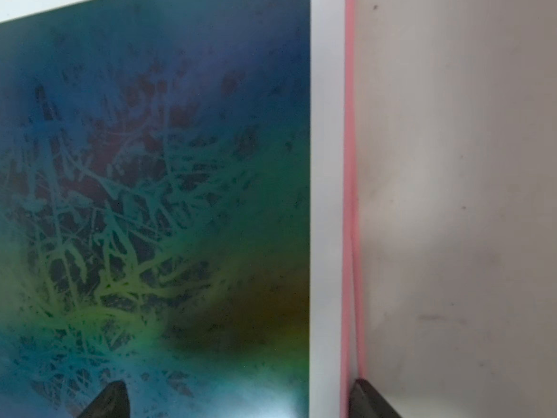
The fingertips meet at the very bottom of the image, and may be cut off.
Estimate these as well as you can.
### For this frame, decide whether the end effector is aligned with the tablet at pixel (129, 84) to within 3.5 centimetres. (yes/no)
no

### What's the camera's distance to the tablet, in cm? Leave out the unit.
10.5

